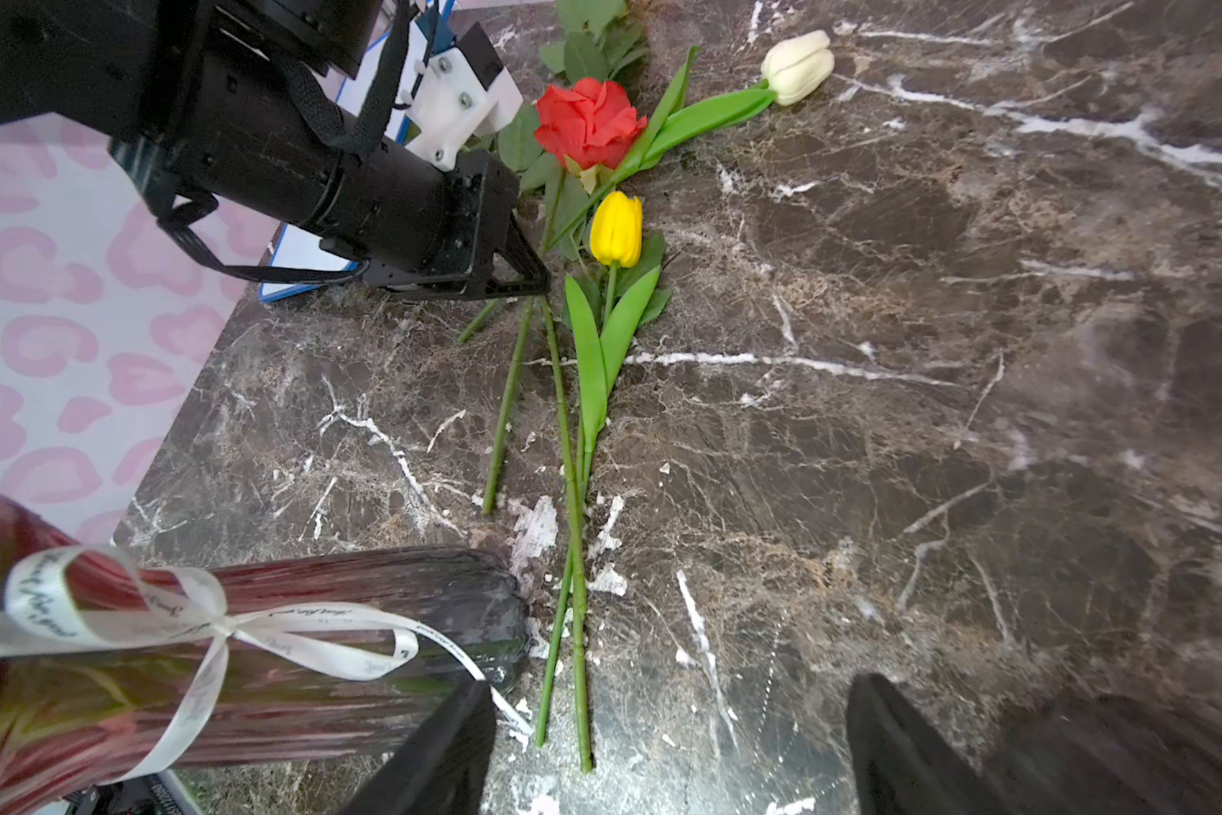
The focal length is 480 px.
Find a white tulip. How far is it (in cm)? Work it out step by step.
Pixel: (798, 64)
Edges: (767, 82), (830, 51)
Size in pixels = sqrt((830 - 767)^2 + (82 - 51)^2) = 70 px
Physical size: about 4.4 cm
Distance = focal length * physical size / size in pixels = 480 * 4.4 / 70 = 30.2 cm
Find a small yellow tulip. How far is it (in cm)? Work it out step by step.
Pixel: (617, 229)
Edges: (615, 264), (617, 190)
Size in pixels = sqrt((617 - 615)^2 + (264 - 190)^2) = 74 px
Physical size: about 4.8 cm
Distance = focal length * physical size / size in pixels = 480 * 4.8 / 74 = 31.1 cm
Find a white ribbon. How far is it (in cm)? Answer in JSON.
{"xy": [195, 616], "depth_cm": 15.4}
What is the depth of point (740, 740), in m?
0.24
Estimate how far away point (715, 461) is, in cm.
28.7
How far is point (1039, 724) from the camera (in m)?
0.20
